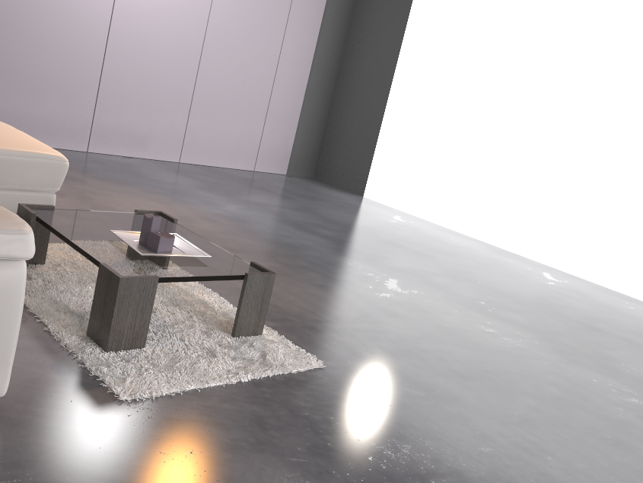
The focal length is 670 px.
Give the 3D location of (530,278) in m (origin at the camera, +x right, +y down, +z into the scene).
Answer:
(1.68, 0.29, 5.42)

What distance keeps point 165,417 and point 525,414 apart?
1443 millimetres

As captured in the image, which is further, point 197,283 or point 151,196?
point 151,196

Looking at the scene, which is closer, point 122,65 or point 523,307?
point 523,307

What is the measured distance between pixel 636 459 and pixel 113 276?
2.02m

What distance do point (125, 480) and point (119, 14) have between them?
5.21 metres

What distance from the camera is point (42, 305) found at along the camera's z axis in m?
2.56

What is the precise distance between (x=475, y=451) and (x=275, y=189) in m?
4.72

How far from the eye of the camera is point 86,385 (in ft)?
6.88

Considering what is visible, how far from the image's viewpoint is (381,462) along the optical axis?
208cm

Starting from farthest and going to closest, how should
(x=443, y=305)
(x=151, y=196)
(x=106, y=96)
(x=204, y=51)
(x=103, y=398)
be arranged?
(x=204, y=51) → (x=106, y=96) → (x=151, y=196) → (x=443, y=305) → (x=103, y=398)

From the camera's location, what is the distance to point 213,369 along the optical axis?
2.38 metres

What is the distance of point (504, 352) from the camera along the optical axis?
340cm

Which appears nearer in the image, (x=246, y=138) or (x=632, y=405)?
(x=632, y=405)

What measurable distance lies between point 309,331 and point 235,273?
54cm

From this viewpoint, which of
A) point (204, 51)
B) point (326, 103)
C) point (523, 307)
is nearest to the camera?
point (523, 307)

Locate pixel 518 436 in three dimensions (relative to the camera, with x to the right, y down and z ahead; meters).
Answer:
(0.72, 0.71, 2.48)

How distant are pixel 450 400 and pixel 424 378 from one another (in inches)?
7.2

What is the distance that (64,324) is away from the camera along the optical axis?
2447 mm

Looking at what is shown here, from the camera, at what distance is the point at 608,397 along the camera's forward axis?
3.12 m

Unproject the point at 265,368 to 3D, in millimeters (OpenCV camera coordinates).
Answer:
(-205, 467, 2517)

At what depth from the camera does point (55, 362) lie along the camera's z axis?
86.3 inches

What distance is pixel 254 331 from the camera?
109 inches
